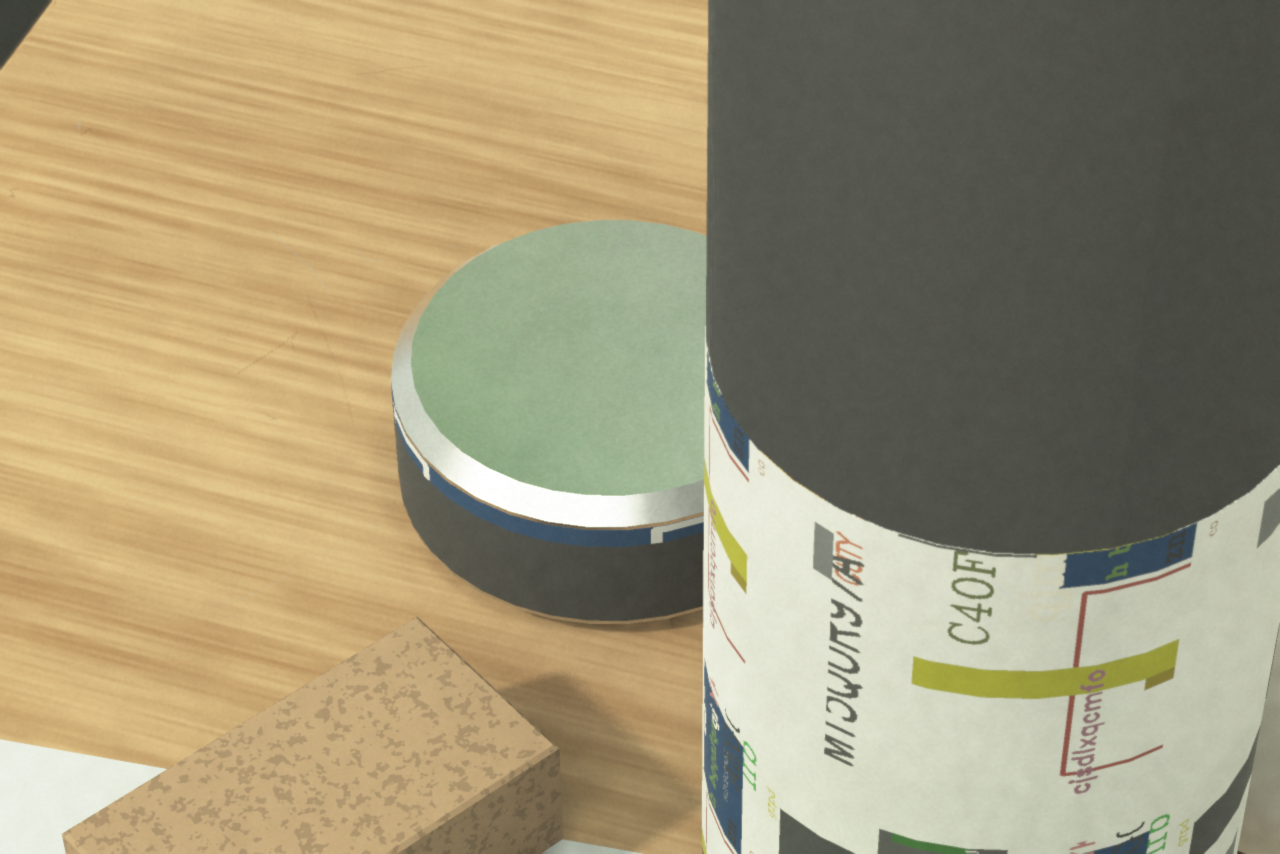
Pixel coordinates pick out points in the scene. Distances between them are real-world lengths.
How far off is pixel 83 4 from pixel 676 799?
272 millimetres

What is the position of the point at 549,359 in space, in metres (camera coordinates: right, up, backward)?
(-0.017, 0.013, -0.660)

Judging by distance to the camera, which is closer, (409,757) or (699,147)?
(409,757)

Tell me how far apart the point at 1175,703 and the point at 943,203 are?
0.345ft

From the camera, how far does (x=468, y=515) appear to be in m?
0.65

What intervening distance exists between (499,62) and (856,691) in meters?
0.32

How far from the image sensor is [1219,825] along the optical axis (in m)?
0.53

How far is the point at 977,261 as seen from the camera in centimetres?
42.4

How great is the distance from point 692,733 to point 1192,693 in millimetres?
164

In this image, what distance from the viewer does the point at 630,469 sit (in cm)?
63.9

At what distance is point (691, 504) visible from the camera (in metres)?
0.64

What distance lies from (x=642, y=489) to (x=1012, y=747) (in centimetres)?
16.1

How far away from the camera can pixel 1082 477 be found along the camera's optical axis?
1.473ft

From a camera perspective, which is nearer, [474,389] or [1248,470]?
[1248,470]

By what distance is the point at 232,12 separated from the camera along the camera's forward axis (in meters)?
0.79

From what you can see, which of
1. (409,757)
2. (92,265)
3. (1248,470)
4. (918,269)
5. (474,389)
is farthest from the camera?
(92,265)

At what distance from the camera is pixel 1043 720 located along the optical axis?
19.03 inches

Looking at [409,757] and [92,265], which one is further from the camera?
[92,265]

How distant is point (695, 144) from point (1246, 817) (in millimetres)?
220

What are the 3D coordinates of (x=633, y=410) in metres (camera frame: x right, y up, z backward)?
(-0.001, 0.003, -0.650)

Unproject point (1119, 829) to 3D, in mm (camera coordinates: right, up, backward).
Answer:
(71, -59, -506)

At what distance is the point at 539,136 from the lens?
2.498ft

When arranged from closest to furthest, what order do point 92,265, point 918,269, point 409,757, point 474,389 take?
1. point 918,269
2. point 409,757
3. point 474,389
4. point 92,265
